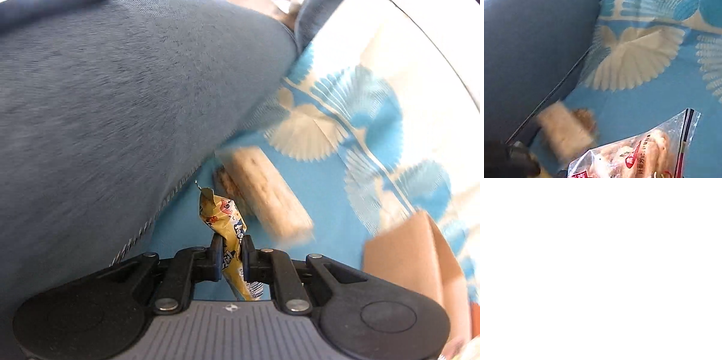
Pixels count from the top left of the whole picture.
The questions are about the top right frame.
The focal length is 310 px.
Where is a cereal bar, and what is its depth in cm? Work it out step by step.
Position in the image: (565, 133)
Edges: (548, 142), (579, 120)
Size in the image = √((579 − 548)² + (142 − 120)²) = 38 px
True size ≈ 4.7 cm
Depth = focal length × true size / size in the image = 310 × 4.7 / 38 = 38.3 cm
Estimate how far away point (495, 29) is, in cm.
39.1
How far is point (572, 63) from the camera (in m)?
0.520
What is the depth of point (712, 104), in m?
0.478
